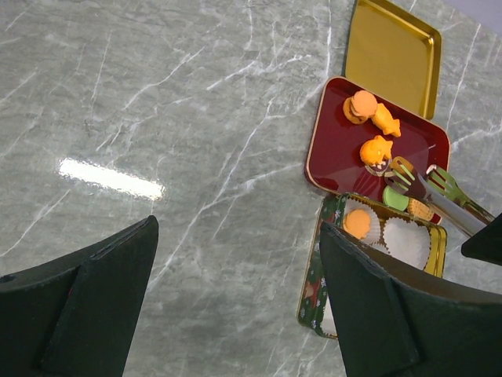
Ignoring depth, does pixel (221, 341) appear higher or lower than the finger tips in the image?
Lower

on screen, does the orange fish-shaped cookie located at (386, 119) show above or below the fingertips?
Above

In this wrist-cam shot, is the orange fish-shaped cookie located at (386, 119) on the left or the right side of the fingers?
right

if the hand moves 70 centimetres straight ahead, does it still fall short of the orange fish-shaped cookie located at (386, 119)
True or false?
False

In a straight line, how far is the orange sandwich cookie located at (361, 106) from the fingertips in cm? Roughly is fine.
35

